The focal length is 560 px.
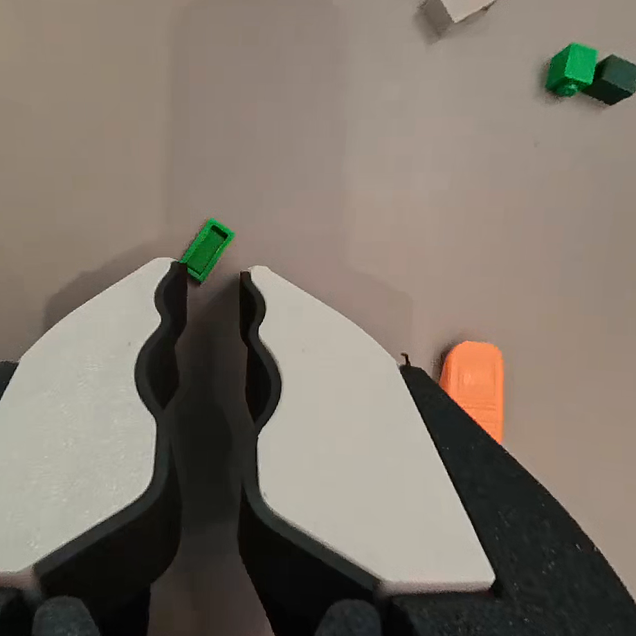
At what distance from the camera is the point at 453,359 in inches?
6.13

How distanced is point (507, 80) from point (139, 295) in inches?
4.89

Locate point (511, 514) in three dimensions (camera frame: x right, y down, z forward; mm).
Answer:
(23, 24, 77)

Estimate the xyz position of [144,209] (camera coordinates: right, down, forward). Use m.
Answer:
(-0.047, -0.029, 0.140)

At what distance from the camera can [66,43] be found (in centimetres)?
13.6

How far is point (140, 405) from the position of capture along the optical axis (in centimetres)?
8.2

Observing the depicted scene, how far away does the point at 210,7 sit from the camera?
0.481 ft

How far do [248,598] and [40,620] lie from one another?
0.325ft

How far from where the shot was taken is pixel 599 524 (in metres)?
0.171

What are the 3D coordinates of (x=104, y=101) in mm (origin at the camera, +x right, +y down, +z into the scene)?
(-58, -58, 138)

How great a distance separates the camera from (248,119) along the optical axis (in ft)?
0.487

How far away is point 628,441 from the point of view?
6.86 inches

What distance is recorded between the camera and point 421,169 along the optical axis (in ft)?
0.529

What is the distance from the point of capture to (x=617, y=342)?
0.175 m
